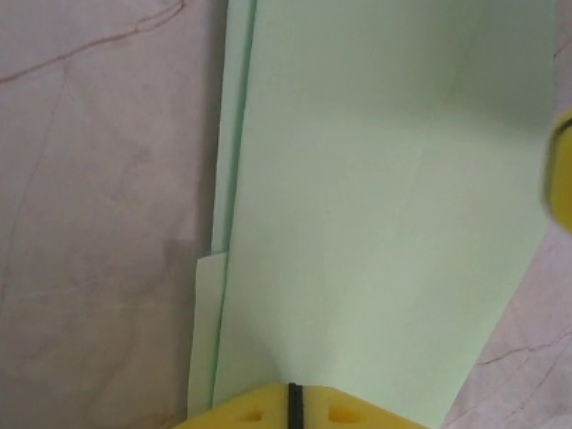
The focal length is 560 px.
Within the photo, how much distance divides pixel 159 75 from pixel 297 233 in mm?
33

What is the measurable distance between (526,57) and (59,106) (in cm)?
10.7

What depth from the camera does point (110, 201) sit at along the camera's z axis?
0.073 meters

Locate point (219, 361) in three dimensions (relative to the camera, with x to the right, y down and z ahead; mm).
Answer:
(-10, 23, 86)

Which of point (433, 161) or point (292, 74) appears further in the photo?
point (433, 161)

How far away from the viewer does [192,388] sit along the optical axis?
84mm

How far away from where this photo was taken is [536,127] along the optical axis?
135 mm

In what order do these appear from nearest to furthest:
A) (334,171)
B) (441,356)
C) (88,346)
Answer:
(88,346) < (334,171) < (441,356)

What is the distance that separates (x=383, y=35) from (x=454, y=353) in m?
0.072

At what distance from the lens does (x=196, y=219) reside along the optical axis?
0.265 ft

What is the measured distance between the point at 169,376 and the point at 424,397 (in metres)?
0.063

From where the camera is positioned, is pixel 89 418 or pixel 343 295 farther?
pixel 343 295

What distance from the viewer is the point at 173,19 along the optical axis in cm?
7.5

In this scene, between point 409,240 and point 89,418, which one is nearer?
point 89,418

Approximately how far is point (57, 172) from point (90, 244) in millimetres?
10

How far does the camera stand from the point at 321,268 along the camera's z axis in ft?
0.312

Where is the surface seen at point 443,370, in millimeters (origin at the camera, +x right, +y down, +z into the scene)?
(35, 35, 123)

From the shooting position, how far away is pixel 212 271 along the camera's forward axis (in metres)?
0.084

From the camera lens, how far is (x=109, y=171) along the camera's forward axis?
72 mm

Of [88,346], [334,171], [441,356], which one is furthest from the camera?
[441,356]

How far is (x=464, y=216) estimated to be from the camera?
12.0 centimetres

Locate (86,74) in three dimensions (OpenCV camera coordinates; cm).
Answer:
(-2.5, -1.7, 6.9)
